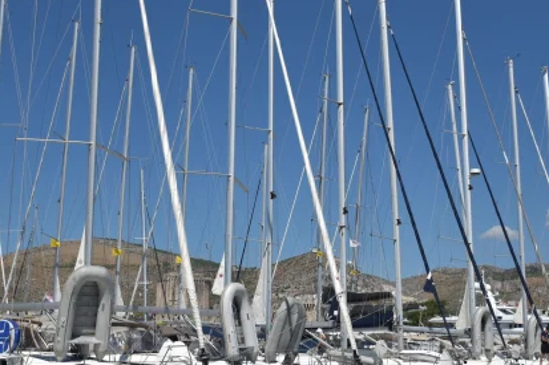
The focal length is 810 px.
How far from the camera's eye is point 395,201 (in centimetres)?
3263

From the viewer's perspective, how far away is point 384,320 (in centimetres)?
3752

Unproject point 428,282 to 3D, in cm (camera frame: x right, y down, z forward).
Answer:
(631, 409, 3302)

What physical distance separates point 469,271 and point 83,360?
20.1 m

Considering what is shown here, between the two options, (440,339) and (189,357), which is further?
(440,339)

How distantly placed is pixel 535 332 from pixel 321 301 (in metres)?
10.7

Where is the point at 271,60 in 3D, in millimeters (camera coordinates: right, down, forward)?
(-97, -4268, 28372)

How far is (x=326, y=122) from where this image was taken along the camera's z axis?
124ft

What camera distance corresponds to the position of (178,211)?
1930 cm

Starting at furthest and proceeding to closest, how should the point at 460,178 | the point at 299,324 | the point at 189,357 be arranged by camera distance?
the point at 460,178 > the point at 299,324 > the point at 189,357

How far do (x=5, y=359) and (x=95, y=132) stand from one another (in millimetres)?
6731

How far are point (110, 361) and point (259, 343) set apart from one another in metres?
11.0

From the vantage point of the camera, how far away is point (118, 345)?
75.0 ft

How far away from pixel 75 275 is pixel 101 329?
148 cm

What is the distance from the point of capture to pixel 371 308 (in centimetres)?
3768

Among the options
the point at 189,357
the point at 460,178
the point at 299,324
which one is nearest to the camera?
the point at 189,357

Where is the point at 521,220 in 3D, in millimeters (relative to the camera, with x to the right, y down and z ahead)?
(13022, 2048, 42735)

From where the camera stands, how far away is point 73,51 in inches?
1375

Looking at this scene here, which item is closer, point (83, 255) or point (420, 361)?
point (83, 255)

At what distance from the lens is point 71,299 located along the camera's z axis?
1881 centimetres

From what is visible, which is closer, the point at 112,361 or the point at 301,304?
the point at 112,361

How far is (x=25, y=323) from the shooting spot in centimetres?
2688

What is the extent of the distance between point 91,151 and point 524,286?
22050 millimetres
